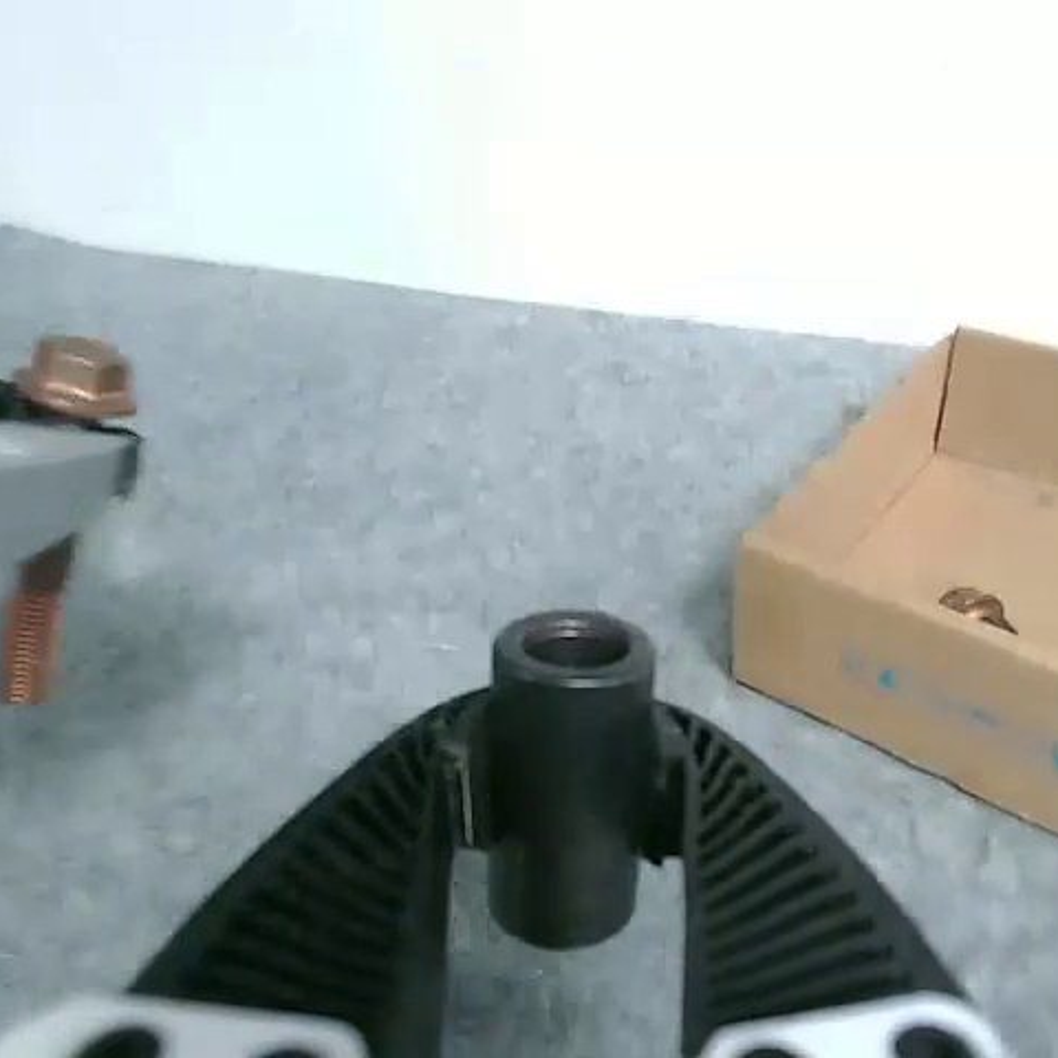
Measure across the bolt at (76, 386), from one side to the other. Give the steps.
Physical span ≈ 1.6 cm
Opposite edges: (76, 336), (76, 419)
Apparent span = 419 − 336 = 83 px
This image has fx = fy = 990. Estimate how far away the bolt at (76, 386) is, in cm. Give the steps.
Depth = focal length × physical span ÷ apparent span = 990 × 1.6 ÷ 83 = 19.1 cm
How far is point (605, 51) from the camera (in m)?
0.44
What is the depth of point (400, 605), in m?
0.33
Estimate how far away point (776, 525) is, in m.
0.28
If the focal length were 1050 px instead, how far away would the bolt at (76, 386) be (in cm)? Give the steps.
Depth = focal length × physical span ÷ apparent span = 1050 × 1.6 ÷ 83 = 20.2 cm
